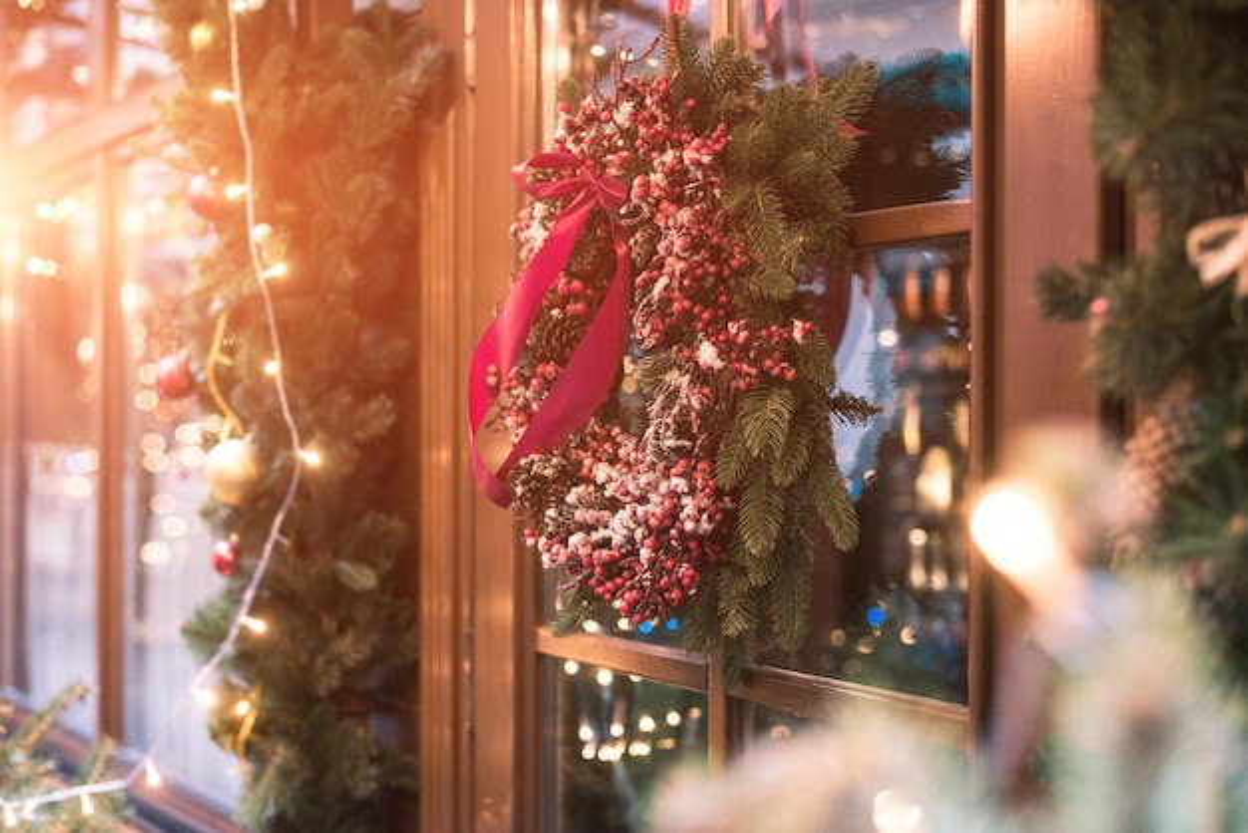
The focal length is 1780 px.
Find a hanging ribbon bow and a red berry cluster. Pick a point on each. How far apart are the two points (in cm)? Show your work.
Hanging ribbon bow: at (525, 307), depth ≈ 138.5 cm
Red berry cluster: at (678, 311), depth ≈ 133.5 cm
Gap across the image ≈ 11.8 cm
Depth gap = 138.5 - 133.5 = 5.0 cm
Total distance = √(gap across the image² + depth gap²) = √(11.8² + 5.0²) = 12.8 cm
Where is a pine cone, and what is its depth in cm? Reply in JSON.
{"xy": [1151, 473], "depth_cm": 106.5}
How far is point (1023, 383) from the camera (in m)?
1.26
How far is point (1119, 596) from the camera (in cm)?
113.2
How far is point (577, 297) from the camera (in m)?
1.42
